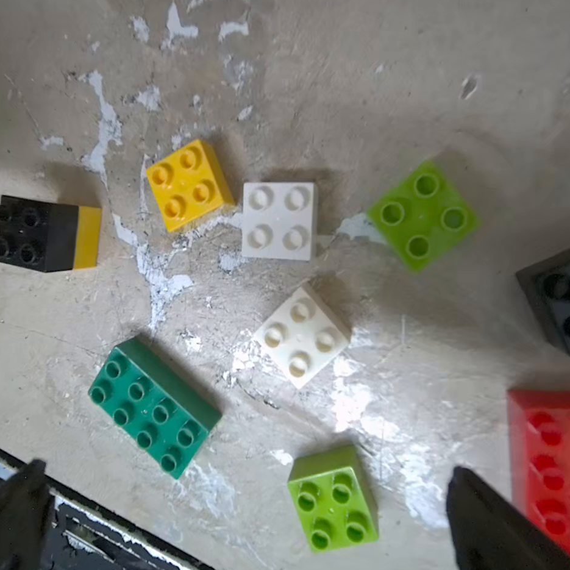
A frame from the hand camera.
The distance from the yellow square brick at x=188, y=182 to the lime green square brick at x=423, y=218 is 4 inches.
The camera sees the white square brick at x=277, y=203 at a depth of 7 inches.
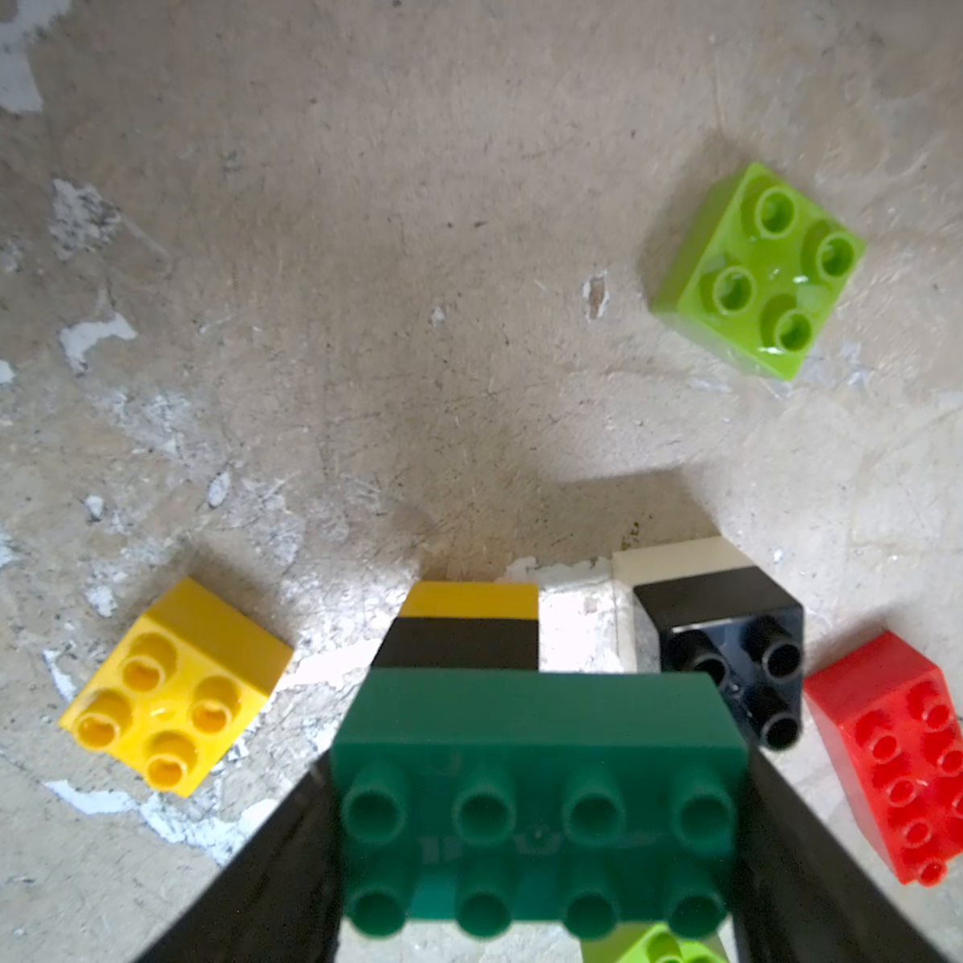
The distance from the green brick at x=539, y=794 to the yellow brick at x=180, y=687 is 4 inches.
The camera sees the green brick at x=539, y=794 at a depth of 3 inches.
